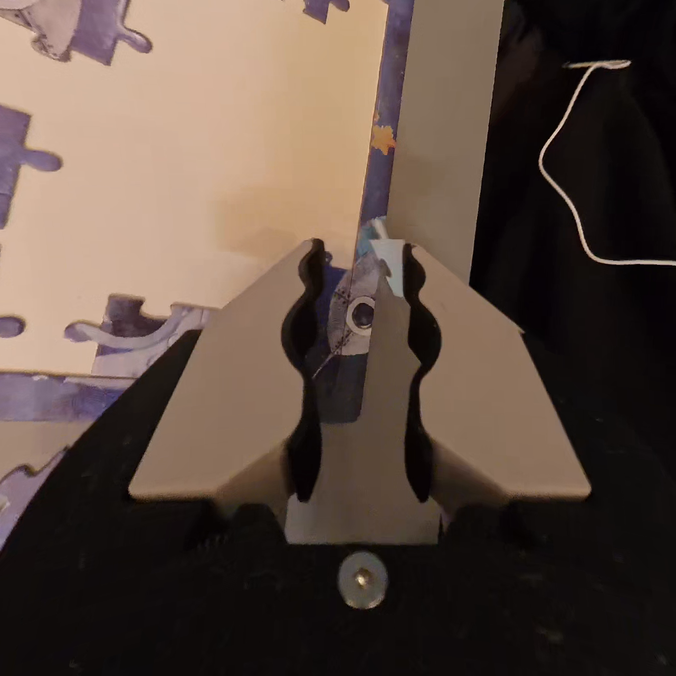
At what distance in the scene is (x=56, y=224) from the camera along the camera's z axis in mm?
145

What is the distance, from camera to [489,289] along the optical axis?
0.252 metres

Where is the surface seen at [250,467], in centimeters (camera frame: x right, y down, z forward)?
(-1.3, 1.9, 7.1)

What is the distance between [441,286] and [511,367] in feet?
0.102

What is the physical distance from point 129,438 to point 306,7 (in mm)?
190

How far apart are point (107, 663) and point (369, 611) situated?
27 millimetres

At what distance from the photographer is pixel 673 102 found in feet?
0.760

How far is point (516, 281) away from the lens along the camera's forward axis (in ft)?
0.820

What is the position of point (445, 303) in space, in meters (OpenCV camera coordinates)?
(0.027, -0.009, 0.102)

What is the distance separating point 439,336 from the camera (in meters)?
0.094

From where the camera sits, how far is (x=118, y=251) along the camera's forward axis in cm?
15.3

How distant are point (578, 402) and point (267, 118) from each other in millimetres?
158

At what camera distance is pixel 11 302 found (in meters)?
0.142

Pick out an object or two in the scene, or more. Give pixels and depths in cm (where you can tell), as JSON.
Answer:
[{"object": "puzzle tray", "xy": [192, 123], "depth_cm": 15.8}, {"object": "white cord", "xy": [571, 200]}]

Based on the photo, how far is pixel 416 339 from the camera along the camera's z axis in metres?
0.110
